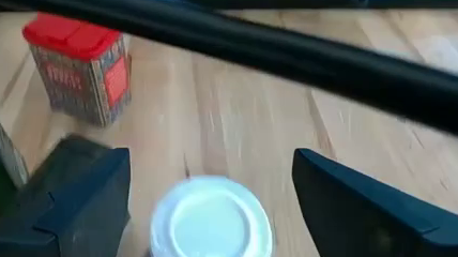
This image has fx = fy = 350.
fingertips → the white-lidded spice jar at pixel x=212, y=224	27 mm
